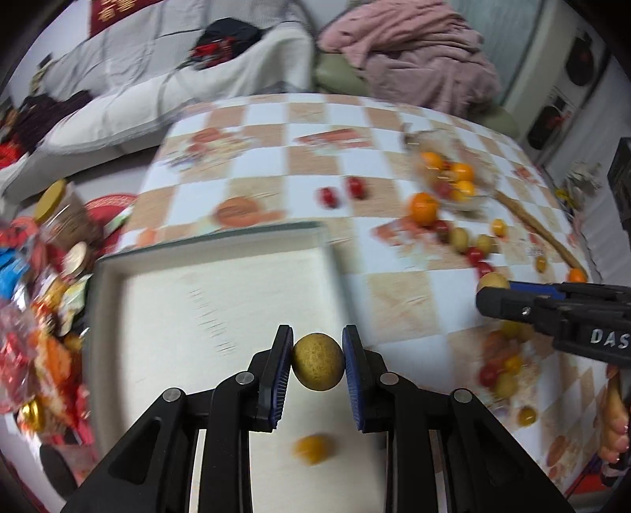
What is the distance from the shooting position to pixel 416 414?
0.06m

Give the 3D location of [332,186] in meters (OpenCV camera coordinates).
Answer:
(0.016, -0.092, 0.261)

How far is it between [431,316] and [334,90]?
872mm

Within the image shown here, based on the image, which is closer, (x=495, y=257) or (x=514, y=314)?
(x=514, y=314)

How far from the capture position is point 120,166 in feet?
3.28

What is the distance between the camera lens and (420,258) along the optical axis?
228 mm

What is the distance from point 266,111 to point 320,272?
0.29m

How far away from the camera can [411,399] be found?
0.219ft

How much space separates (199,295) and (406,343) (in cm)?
17.8

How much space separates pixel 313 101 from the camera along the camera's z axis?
0.35 m

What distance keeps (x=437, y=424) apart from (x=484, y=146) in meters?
0.53

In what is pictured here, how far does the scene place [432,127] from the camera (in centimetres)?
36.0

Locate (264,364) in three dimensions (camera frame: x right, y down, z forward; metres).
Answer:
(-0.021, 0.038, 0.091)

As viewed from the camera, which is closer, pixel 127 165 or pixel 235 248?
pixel 235 248

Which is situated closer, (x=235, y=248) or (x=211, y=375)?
(x=211, y=375)

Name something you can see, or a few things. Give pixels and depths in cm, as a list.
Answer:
- table [394,291]: 20.8 cm
- tray [212,300]: 18.6 cm

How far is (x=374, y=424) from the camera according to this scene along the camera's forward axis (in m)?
0.07

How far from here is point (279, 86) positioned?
742mm
